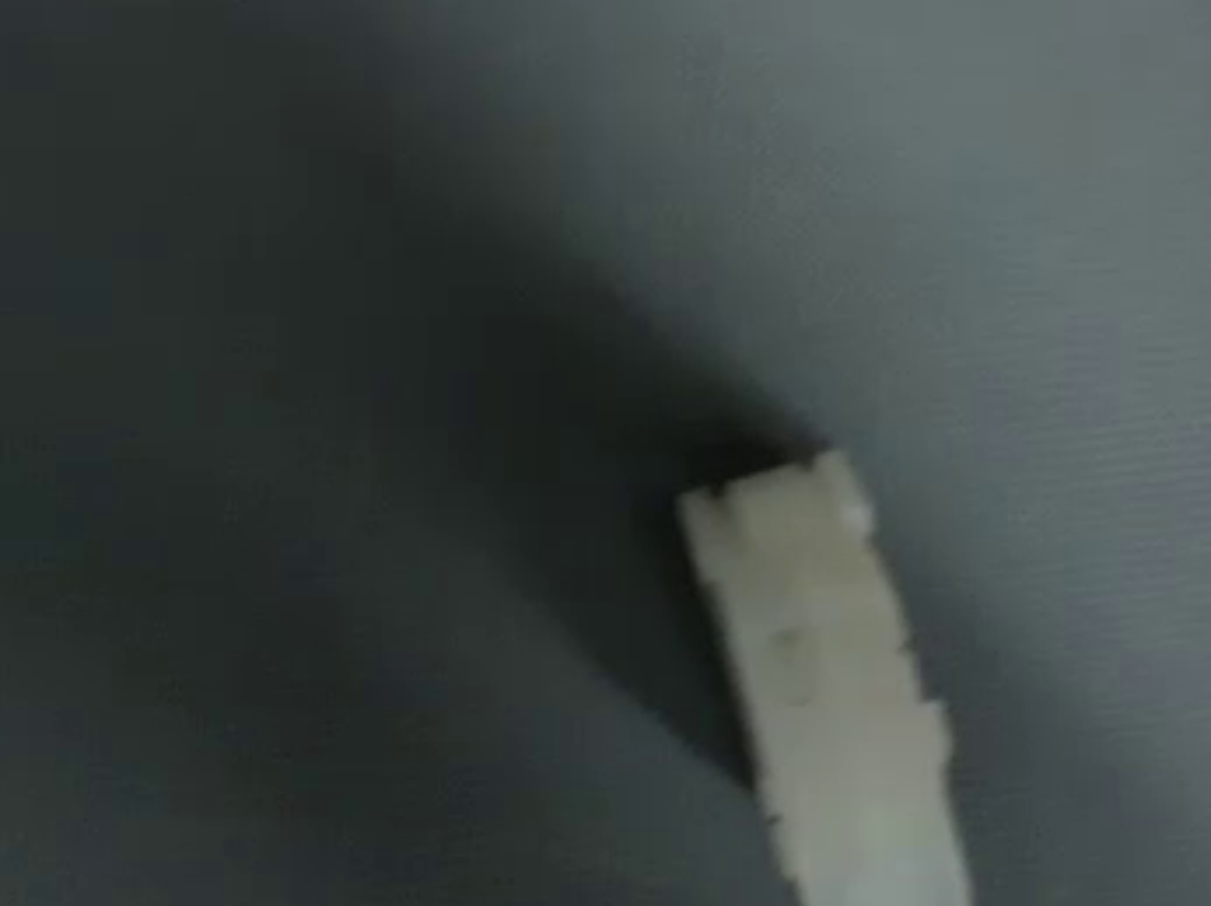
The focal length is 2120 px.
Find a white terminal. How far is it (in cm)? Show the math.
Position in the image: (831, 708)
Edges: (747, 737), (922, 685)
Size in pixels = sqrt((922 - 747)^2 + (737 - 685)^2) = 183 px
Actual size ≈ 1.2 cm
Distance = focal length * actual size / size in pixels = 2120 * 1.2 / 183 = 13.9 cm
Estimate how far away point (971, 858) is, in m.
0.168
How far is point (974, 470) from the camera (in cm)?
16.0
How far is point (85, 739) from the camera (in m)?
0.157
